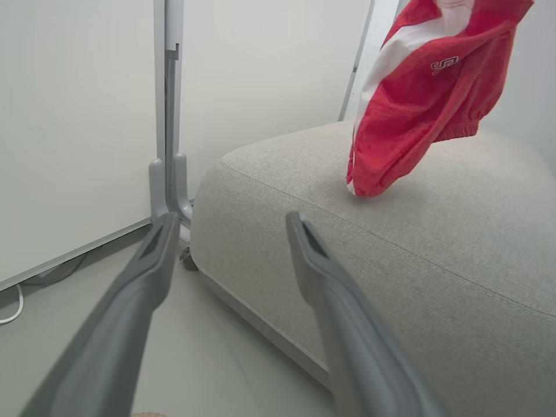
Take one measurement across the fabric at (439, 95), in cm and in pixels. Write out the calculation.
Physical size ≈ 13.9 cm
Opposite edges: (371, 72), (487, 112)
Size in pixels = √((487 - 371)² + (112 - 72)²) = 123 px
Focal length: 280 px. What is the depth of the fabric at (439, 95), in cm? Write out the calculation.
Depth = focal length × physical size / size in pixels = 280 × 13.9 / 123 = 31.6 cm
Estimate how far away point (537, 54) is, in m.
0.914
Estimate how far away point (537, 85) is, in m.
0.939
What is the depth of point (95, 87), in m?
0.521
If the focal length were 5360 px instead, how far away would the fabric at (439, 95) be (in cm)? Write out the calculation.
Depth = focal length × physical size / size in pixels = 5360 × 13.9 / 123 = 605.7 cm
